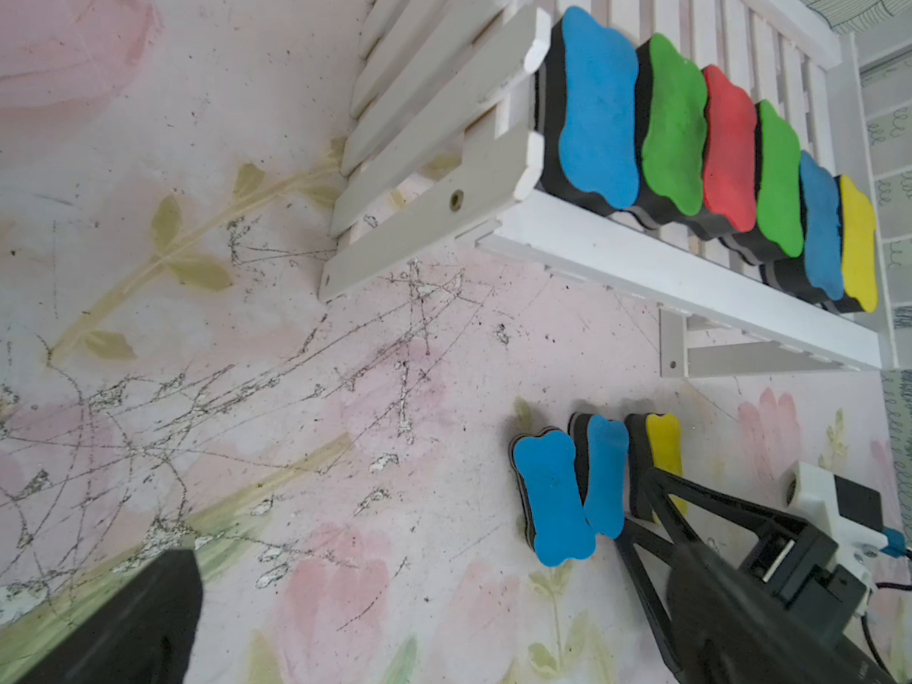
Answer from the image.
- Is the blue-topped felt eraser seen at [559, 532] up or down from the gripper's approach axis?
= down
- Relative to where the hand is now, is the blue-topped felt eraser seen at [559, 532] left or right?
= right
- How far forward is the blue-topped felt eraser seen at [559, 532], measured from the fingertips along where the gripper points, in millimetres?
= 147
